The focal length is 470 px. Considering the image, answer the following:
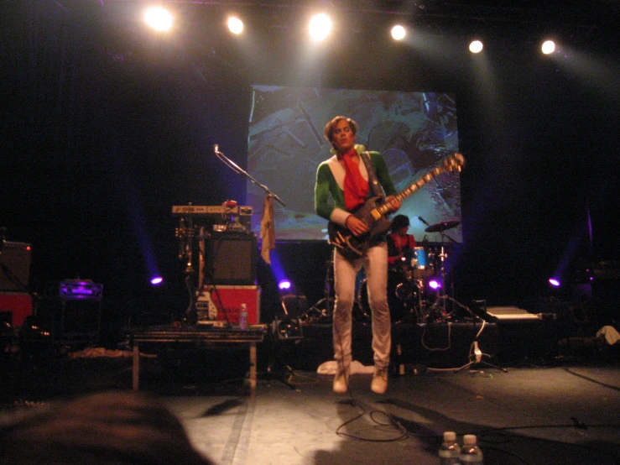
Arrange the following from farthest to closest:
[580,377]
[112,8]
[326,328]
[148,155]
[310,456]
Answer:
[148,155], [112,8], [326,328], [580,377], [310,456]

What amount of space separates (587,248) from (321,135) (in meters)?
6.01

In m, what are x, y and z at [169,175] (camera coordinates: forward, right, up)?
(9.27, -2.79, 1.14)

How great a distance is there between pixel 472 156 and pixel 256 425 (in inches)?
328

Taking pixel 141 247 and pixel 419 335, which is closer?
pixel 419 335

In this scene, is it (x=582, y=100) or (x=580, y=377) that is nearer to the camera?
(x=580, y=377)

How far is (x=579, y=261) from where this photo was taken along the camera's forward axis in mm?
9273

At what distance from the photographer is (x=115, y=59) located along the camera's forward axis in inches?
333

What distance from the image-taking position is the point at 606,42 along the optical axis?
9.02 meters

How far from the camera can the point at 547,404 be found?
364 cm

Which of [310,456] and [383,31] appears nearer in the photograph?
[310,456]

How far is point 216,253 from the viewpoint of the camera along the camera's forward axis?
21.5ft

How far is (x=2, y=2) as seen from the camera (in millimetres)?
6934

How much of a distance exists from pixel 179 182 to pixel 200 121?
52.3 inches

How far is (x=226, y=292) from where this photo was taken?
253 inches

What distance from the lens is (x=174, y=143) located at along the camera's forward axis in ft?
30.7

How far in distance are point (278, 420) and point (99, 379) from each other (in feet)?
9.30

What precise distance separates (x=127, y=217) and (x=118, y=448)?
8.93 meters

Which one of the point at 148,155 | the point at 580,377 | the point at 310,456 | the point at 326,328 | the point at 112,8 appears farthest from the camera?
the point at 148,155

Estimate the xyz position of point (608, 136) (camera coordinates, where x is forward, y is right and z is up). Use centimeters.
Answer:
(984, 631, 203)

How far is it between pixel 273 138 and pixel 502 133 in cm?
488

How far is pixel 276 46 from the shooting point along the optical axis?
9570mm

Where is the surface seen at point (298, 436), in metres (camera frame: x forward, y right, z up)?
(2.77, -0.07, -1.21)
